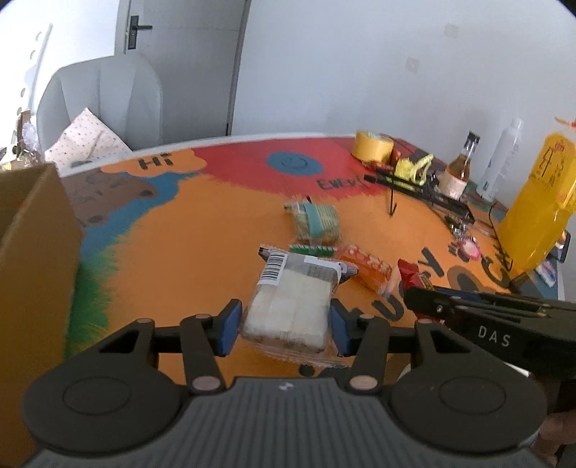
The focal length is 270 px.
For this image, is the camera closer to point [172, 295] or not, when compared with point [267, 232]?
yes
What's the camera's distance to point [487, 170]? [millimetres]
520
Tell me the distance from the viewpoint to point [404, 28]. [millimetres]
648
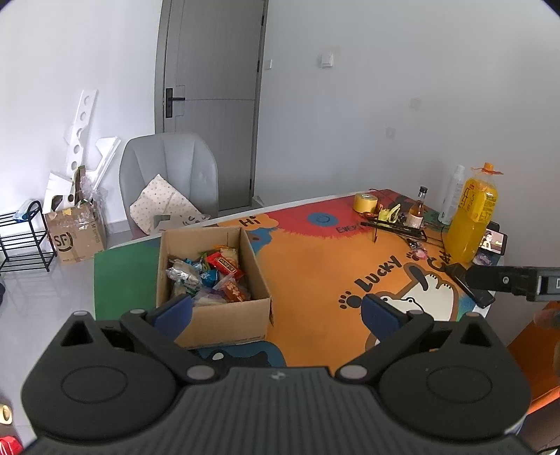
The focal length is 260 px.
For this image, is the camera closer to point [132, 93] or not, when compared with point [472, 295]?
no
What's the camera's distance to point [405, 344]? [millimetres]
71
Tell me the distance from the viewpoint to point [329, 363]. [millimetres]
364
